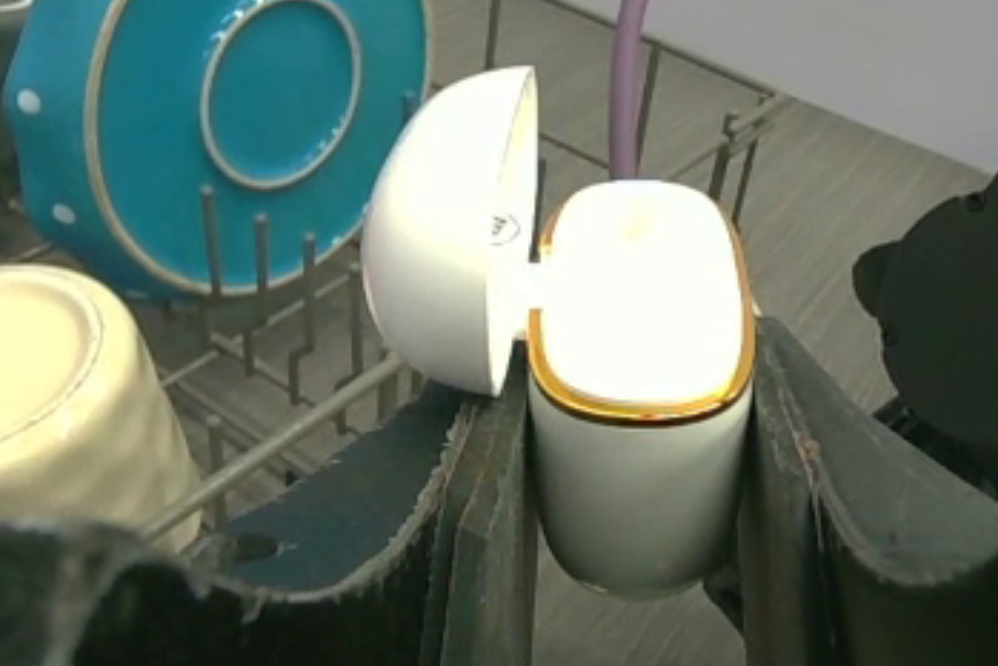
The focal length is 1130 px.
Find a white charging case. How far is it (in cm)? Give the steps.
Location: (633, 307)
Edges: (423, 109), (733, 505)
Size in pixels = sqrt((733 - 423)^2 + (505 - 109)^2) = 503 px
Actual size ≈ 5.1 cm
Depth = focal length * actual size / size in pixels = 1130 * 5.1 / 503 = 11.5 cm
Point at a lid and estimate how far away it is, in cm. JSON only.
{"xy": [447, 241], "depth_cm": 10.1}
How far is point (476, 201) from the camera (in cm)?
10.4
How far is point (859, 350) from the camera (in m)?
0.59
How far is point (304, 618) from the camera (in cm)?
4.4
